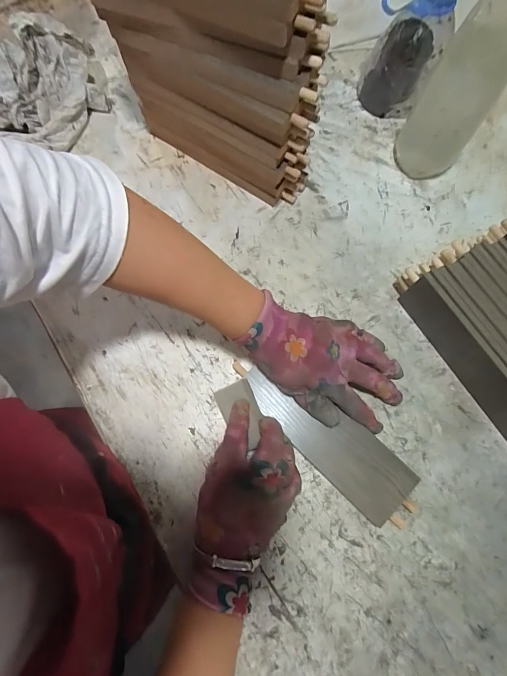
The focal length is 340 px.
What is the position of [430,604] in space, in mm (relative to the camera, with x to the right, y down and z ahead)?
(174, 265, 328)

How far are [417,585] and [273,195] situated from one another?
45.1 centimetres

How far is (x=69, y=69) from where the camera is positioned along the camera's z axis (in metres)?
0.467

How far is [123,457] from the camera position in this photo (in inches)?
14.32

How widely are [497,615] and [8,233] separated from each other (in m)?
0.520

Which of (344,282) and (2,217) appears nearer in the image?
(2,217)

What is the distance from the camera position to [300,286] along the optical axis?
1.358 ft

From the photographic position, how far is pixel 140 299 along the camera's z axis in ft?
1.392

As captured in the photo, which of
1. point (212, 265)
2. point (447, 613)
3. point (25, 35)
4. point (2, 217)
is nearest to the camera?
point (2, 217)

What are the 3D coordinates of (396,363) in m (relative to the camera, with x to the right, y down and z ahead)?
(0.155, 0.029, 0.376)

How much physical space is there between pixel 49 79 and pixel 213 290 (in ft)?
1.301

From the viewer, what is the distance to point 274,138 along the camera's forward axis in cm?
34.6

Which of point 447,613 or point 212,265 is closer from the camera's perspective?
point 212,265

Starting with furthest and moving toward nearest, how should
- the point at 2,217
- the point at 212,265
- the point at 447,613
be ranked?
the point at 447,613 > the point at 212,265 > the point at 2,217

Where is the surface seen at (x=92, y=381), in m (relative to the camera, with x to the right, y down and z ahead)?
(-0.187, 0.051, 0.389)

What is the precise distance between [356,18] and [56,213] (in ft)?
1.727

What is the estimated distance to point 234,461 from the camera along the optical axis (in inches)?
11.58

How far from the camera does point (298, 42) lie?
11.33 inches

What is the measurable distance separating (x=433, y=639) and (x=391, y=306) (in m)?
0.340

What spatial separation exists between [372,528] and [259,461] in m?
0.158

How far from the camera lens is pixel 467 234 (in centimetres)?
42.4

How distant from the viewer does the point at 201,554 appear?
283 millimetres

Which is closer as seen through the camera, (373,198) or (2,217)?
(2,217)
